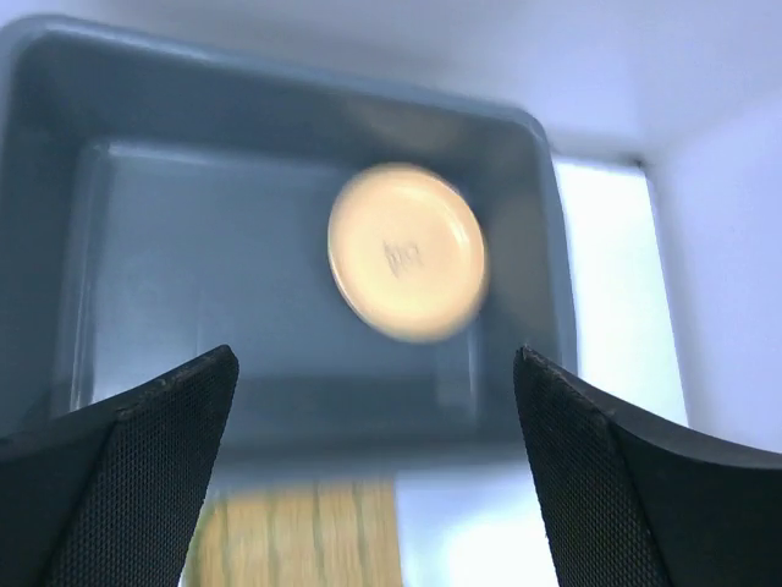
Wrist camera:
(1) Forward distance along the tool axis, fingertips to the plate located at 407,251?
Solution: About 12.4 inches
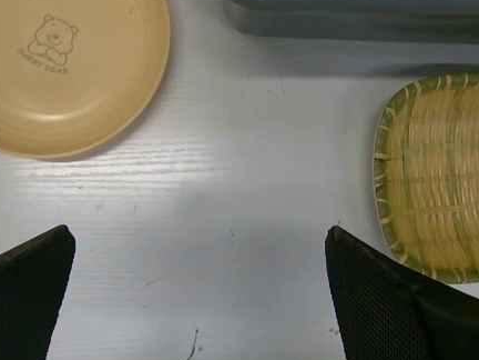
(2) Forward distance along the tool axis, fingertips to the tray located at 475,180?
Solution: About 6.1 inches
